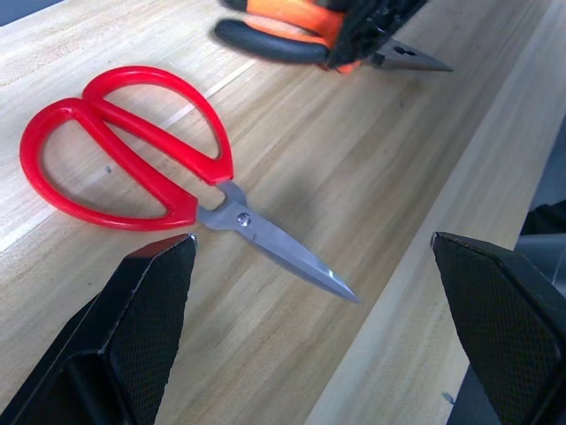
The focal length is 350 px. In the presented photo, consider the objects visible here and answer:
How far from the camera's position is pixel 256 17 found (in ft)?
0.754

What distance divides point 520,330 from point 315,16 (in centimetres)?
21.7

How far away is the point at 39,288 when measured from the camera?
0.137 meters

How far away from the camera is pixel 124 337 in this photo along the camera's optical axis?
63mm

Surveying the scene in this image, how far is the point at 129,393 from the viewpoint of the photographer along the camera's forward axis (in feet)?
0.208

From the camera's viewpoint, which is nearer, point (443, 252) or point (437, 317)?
point (443, 252)

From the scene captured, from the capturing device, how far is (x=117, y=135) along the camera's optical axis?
0.170m

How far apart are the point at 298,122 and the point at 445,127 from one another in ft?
0.335

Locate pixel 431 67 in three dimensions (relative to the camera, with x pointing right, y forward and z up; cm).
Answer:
(10.6, 24.3, 10.5)

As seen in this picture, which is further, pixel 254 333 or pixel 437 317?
pixel 437 317

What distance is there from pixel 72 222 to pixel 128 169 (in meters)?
0.033

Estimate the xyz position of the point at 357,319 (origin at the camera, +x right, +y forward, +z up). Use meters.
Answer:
(0.035, 0.162, -0.048)

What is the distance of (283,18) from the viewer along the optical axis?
22.6 centimetres

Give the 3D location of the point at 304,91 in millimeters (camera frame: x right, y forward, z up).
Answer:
(14, 213, 76)

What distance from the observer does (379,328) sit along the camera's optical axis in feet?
0.534

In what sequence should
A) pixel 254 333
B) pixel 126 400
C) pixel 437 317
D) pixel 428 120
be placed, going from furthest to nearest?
1. pixel 428 120
2. pixel 437 317
3. pixel 254 333
4. pixel 126 400

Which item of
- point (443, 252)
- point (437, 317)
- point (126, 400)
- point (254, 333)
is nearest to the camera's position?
point (126, 400)

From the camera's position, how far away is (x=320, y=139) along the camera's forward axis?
0.200 metres

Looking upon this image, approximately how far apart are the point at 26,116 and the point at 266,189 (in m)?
0.121

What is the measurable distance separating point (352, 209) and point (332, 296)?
49 mm

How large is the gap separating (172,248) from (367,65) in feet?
0.664

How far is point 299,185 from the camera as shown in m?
0.184

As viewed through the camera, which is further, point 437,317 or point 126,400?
point 437,317
